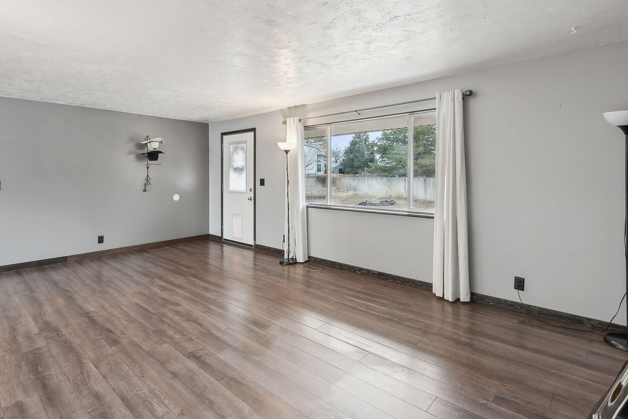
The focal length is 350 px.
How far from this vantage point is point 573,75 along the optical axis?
3177 millimetres

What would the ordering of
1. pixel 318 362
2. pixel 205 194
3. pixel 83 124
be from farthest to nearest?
1. pixel 205 194
2. pixel 83 124
3. pixel 318 362

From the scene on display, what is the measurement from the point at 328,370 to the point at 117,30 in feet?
9.58

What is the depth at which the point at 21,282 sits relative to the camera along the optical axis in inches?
169

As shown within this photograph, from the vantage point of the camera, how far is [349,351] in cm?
282

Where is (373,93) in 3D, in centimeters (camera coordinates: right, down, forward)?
(76, -153, 453)

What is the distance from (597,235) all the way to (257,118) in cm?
484

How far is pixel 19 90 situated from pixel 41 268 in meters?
2.49

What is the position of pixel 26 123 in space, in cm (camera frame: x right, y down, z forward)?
(-416, -125, 475)

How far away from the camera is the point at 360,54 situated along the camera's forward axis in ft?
10.3

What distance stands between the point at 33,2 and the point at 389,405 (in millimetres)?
3298

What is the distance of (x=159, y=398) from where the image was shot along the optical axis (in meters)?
2.17

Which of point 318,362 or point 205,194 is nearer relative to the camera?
point 318,362

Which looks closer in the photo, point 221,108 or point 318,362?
point 318,362

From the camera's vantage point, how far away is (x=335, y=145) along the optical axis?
5.17 meters

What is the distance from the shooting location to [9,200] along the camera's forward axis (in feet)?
15.4

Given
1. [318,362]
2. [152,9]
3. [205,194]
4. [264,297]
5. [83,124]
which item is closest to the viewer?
[152,9]

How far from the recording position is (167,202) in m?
6.54

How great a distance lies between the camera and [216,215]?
23.4ft

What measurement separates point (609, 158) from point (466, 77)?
57.4 inches

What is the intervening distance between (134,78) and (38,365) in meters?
2.89

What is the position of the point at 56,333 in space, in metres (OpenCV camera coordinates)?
(-2.20, 1.04, 2.95)

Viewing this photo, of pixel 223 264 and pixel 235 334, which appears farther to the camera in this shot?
pixel 223 264
